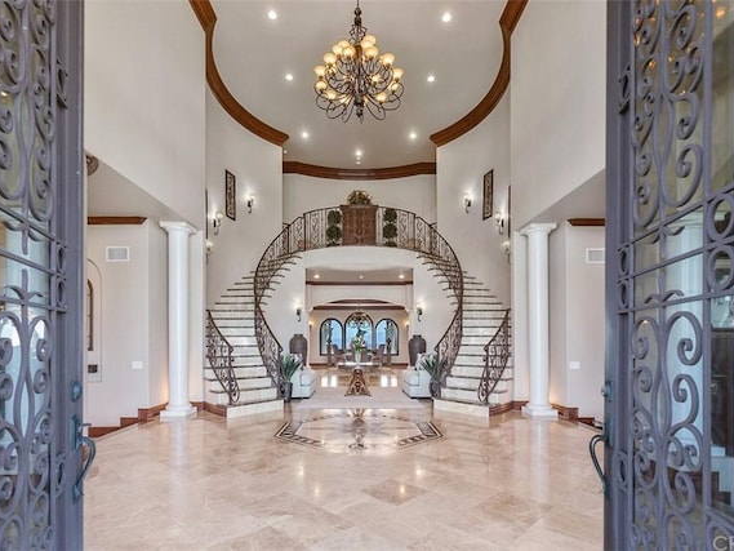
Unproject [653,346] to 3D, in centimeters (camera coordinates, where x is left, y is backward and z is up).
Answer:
(-107, -166, -26)

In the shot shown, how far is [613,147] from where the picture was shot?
1.91 meters

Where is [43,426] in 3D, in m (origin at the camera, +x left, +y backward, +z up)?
(1.20, -1.65, -0.56)

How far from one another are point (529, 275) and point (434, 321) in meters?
4.60

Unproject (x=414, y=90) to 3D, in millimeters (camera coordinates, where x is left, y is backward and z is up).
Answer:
(-1210, -11256, 4670)

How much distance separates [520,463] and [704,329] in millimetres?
4644

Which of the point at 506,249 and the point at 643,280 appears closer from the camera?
the point at 643,280

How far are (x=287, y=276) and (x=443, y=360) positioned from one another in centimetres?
504

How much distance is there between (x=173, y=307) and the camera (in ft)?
26.7

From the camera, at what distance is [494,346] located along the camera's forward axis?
9.25 meters

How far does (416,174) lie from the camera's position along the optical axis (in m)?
16.3

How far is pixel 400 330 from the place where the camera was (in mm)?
22960

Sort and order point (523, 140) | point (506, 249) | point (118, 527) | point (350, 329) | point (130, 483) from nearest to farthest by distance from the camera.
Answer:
point (118, 527) → point (130, 483) → point (523, 140) → point (506, 249) → point (350, 329)

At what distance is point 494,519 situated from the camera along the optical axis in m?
3.81

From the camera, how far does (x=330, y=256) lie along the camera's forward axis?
12.8 meters

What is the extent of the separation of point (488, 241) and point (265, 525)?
9.92 meters

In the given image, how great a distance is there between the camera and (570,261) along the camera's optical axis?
819cm

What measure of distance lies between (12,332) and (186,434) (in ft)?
19.5

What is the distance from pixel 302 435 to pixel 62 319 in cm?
555

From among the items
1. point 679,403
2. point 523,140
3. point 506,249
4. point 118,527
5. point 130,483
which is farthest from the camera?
point 506,249

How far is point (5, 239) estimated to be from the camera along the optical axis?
1508 millimetres

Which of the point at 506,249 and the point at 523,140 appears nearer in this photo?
the point at 523,140

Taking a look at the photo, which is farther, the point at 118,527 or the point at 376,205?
the point at 376,205
